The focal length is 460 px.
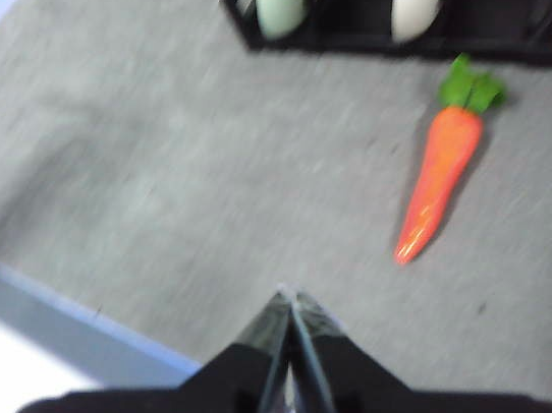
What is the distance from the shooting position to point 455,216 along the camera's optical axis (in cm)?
37.5

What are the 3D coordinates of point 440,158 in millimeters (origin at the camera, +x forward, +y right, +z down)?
(369, 133, -39)

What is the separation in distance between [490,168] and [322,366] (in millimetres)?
348

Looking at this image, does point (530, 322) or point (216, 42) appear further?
point (216, 42)

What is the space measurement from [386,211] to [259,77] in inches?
9.19

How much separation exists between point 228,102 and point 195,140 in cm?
6.0

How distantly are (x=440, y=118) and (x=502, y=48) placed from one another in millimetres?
103

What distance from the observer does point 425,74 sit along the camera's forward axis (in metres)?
0.452

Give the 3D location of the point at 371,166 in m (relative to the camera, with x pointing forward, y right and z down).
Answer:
(0.425, 0.089, -0.038)

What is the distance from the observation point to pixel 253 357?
0.091 metres

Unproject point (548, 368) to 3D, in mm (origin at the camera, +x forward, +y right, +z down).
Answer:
(304, 184, 110)

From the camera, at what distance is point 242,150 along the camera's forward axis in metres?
0.488

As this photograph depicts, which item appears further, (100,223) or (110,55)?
(110,55)

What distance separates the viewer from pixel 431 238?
373 millimetres

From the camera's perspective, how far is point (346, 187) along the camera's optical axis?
42.3 centimetres

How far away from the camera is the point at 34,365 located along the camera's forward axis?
45.2cm

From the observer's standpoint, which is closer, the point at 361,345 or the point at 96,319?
the point at 361,345

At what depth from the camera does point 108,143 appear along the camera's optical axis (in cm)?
56.7

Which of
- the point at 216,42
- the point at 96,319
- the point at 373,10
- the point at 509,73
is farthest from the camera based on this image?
the point at 216,42

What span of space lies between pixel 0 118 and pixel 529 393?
71.9 centimetres

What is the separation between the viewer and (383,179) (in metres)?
0.414

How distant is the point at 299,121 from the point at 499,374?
29.4 cm

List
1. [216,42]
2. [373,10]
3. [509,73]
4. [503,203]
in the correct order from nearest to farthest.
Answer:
[503,203] → [509,73] → [373,10] → [216,42]
